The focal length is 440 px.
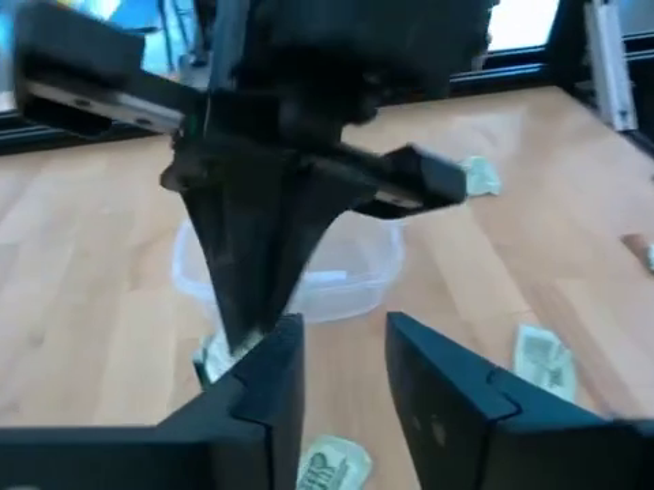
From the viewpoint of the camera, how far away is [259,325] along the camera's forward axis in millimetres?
164

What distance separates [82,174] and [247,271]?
35.5 cm

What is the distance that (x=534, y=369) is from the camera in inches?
10.15

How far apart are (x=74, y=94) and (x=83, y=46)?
14 millimetres

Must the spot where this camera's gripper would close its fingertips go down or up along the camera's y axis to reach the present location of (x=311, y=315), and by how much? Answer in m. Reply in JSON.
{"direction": "down", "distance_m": 0.026}

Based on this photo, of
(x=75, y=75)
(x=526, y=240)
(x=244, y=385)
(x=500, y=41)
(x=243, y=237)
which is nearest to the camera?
(x=244, y=385)

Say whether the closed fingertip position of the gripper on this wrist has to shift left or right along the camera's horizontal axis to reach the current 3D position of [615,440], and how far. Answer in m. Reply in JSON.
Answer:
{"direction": "right", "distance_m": 0.022}

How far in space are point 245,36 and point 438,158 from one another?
9.6cm

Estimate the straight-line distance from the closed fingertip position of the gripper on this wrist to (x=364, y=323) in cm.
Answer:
18.3

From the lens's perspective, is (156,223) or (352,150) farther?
(156,223)

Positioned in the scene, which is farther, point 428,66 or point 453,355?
point 428,66

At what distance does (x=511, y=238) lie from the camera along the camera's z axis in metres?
0.341

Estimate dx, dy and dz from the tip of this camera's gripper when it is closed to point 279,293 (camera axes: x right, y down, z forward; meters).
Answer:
(-0.021, -0.002, 0.056)

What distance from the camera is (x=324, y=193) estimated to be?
166mm

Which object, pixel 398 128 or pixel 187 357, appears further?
pixel 398 128

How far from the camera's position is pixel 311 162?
0.537 feet

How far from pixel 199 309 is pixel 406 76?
0.223 metres

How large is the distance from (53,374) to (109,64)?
22.6cm

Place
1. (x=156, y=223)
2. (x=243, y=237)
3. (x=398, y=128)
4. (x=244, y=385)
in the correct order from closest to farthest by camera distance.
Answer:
(x=244, y=385) < (x=243, y=237) < (x=156, y=223) < (x=398, y=128)

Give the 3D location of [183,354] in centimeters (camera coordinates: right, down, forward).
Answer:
(-9.2, 7.0, 27.5)

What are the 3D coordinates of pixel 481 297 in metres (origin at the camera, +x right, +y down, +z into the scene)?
(0.103, 0.035, 0.301)

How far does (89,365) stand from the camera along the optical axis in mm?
271

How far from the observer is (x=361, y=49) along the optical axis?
124 mm

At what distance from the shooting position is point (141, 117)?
0.147 metres

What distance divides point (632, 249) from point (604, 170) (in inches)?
3.95

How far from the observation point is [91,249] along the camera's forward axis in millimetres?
349

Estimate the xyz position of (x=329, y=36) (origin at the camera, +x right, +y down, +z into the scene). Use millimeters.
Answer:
(0, -58, 124)
